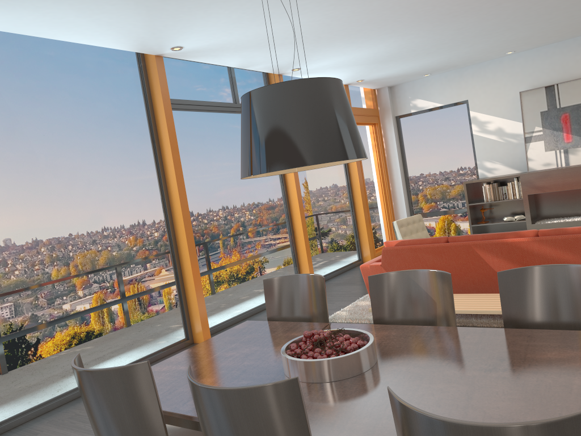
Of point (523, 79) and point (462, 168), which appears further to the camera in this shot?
point (462, 168)

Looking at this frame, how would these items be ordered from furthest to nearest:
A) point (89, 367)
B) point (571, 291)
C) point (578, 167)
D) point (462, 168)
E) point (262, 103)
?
point (462, 168), point (578, 167), point (89, 367), point (571, 291), point (262, 103)

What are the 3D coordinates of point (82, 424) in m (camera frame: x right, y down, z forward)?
(-1.59, 1.61, 3.85)

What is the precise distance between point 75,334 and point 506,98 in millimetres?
7595

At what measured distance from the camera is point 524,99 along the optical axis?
8306mm

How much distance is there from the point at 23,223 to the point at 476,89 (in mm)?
7554

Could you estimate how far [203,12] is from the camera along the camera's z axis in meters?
4.35

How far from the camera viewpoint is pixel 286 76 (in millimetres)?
7651

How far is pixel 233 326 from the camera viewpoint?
19.8 feet

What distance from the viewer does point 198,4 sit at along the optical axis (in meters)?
4.16

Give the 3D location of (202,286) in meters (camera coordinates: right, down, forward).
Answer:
(-1.02, 0.84, 5.83)

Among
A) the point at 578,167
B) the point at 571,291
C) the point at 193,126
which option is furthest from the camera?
the point at 578,167

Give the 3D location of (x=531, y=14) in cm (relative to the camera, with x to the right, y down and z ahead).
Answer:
(295, -243, 614)

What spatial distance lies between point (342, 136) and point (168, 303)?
154 inches

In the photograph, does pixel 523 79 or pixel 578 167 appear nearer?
pixel 578 167

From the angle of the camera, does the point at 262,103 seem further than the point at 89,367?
No

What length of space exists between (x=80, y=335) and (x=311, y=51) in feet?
13.5

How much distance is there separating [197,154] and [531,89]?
5.70 m

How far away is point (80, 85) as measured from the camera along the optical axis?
4.81m

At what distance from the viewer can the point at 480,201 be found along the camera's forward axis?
8.66m

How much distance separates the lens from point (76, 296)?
15.0ft

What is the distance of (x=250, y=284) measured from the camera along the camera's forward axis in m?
6.51

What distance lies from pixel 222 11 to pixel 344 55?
8.62ft
